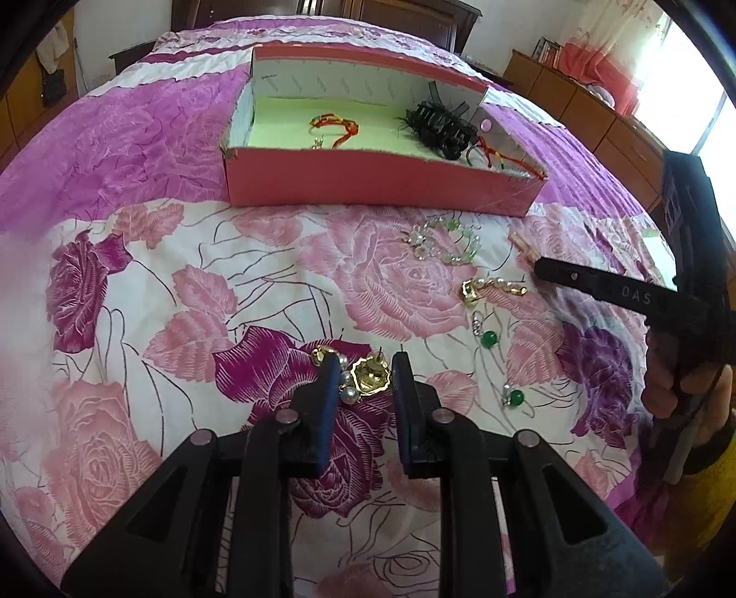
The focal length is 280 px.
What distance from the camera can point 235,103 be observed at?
16.7 centimetres

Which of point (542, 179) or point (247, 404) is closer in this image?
point (247, 404)

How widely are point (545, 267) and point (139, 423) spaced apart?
10.54 inches

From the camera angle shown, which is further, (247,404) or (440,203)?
(440,203)

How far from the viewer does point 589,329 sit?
18.2 cm

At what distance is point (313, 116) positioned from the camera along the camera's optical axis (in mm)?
255

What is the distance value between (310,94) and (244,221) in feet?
0.61

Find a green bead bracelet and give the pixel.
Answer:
(443, 242)

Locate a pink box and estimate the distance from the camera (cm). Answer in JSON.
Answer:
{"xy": [368, 180], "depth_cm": 17.5}

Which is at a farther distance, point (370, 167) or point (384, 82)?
point (384, 82)

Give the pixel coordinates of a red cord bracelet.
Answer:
(333, 126)

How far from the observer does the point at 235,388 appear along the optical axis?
11.1cm

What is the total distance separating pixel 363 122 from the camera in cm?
27.0

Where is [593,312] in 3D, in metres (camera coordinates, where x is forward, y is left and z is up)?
(0.195, -0.212, -0.018)

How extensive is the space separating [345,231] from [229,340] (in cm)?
9.9

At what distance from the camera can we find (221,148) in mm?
135

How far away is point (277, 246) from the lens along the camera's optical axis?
159 mm

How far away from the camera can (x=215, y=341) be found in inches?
4.70

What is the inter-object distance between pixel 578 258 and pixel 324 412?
11.46 inches

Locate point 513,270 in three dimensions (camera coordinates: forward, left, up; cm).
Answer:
(19.7, -11.7, 1.8)
